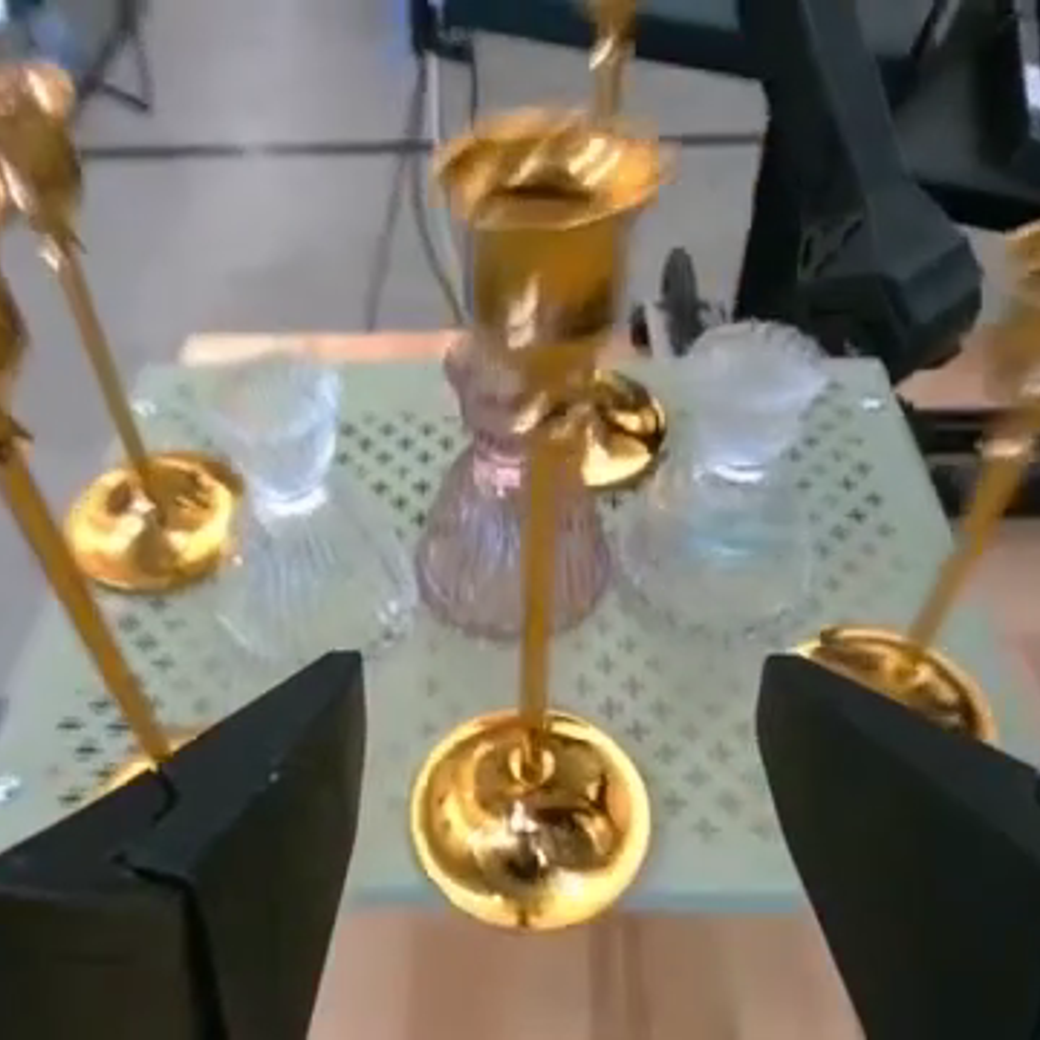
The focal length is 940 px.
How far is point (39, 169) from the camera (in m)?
0.24
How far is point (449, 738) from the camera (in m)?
0.27
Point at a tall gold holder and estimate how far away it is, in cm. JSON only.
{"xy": [148, 518], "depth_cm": 33.4}
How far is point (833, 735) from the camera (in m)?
0.09
